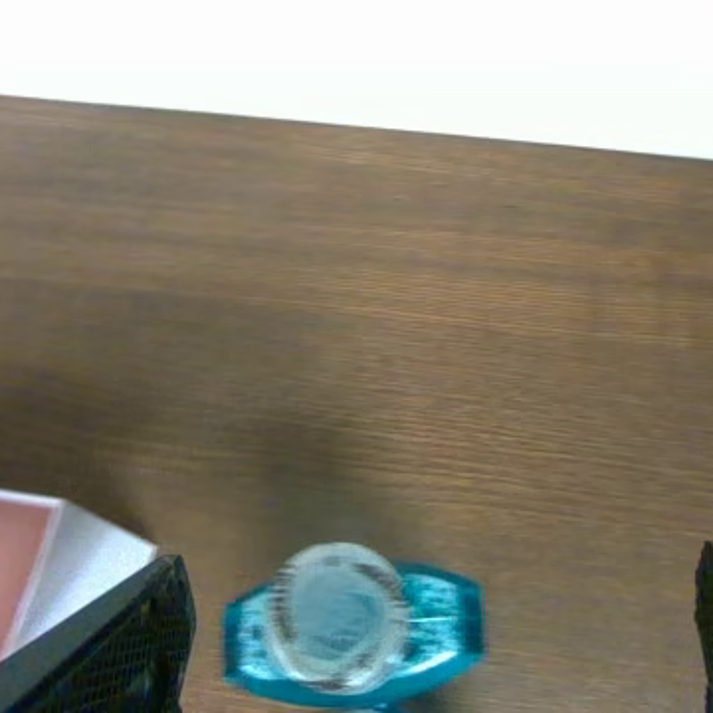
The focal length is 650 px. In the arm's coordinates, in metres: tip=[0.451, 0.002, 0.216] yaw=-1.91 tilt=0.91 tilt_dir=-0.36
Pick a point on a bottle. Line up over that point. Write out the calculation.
Bottle: at (353, 634)
Spot straight below the gripper: (412, 624)
Error right in the image ≈ -0.013 m
Error up in the image ≈ -0.001 m
Image right, in the arm's axes = (cos(yaw), sin(yaw)) = (cos(-1.91), sin(-1.91)) = (-0.333, -0.943)
Image up, in the arm's axes = (-sin(yaw), cos(yaw)) = (0.943, -0.333)
Move = error right · image right + error up · image up = -0.013 · (-0.333, -0.943) + (-0.001) · (0.943, -0.333) = (0.003, 0.013) m
Target = tip + move = (0.451, 0.002) + (0.003, 0.013) = (0.454, 0.015) m
Distance to move = √(0.003² + 0.013²) = 0.013 m
Lined up to begin with (within 0.02 m)? 0.013 < 0.02, so yes
